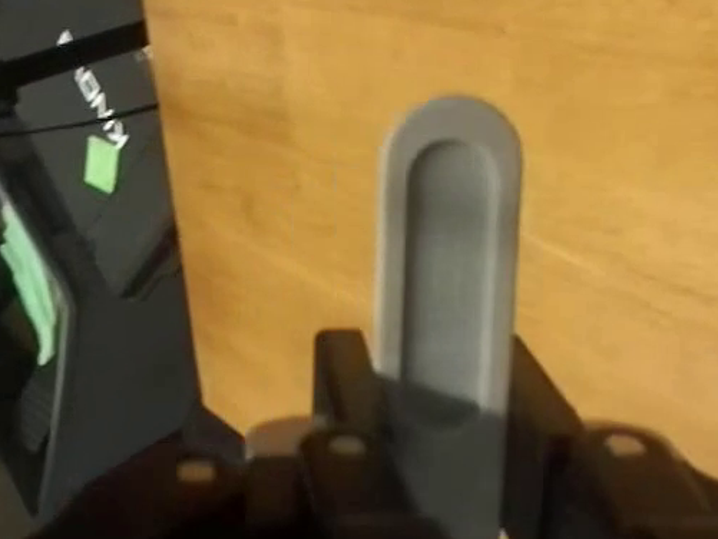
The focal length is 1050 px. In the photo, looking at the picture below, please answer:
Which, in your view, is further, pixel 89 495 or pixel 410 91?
pixel 410 91

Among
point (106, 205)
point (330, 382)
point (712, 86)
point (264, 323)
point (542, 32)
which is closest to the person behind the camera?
point (330, 382)

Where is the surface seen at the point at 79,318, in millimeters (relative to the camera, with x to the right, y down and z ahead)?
(-528, 94, 1942)

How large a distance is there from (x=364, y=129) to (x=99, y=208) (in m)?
1.34

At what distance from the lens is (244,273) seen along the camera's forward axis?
0.64 m

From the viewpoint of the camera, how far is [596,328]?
425mm

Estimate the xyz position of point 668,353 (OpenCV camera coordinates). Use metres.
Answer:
(0.111, 0.031, 0.401)

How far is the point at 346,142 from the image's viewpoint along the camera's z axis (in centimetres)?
51.6

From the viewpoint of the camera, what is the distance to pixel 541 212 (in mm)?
429

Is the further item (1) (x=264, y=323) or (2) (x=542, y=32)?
(1) (x=264, y=323)

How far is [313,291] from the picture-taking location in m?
0.59

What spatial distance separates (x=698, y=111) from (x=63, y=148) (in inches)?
62.28

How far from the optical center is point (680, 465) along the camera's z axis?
12.9 cm

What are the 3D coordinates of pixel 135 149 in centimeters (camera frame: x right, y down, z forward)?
(-36.1, -19.4, 166.9)

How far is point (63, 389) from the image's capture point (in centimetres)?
210.7

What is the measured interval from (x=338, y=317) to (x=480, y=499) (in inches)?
16.69

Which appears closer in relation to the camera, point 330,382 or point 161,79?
point 330,382

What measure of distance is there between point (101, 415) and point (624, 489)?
2.29 meters

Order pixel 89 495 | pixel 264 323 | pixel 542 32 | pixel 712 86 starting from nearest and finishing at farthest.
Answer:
pixel 89 495, pixel 712 86, pixel 542 32, pixel 264 323

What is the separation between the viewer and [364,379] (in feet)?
0.49

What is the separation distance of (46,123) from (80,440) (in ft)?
2.72

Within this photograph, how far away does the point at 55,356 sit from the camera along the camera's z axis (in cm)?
208.3

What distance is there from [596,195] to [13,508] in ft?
9.57
